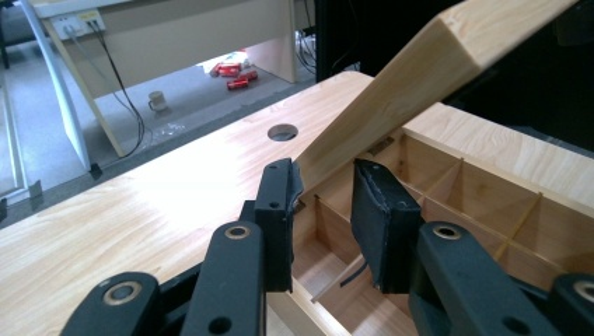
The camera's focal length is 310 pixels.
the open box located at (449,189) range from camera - 0.32 metres
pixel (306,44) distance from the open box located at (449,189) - 2.28 metres
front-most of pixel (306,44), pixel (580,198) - pixel (580,198)
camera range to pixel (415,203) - 0.08 metres
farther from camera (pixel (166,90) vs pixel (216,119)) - pixel (166,90)
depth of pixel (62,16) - 1.17 metres
